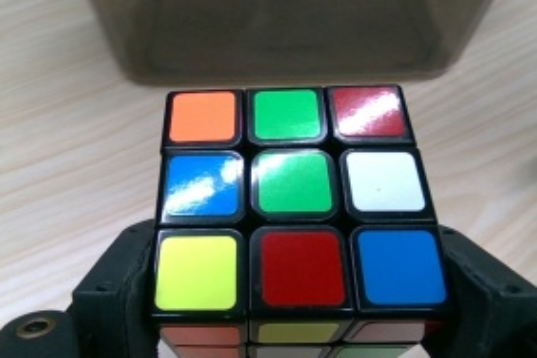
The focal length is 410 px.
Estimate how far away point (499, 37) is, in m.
0.253
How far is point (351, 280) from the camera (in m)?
0.073
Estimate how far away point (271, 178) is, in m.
0.083
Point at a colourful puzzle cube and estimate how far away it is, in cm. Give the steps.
Position in the image: (299, 284)
Endpoints: (157, 233), (437, 227)
Apparent size = √((437 - 157)² + (233 - 227)²) = 280 px
Physical size ≈ 5.3 cm
Depth = focal length × physical size / apparent size = 410 × 5.3 / 280 = 7.8 cm
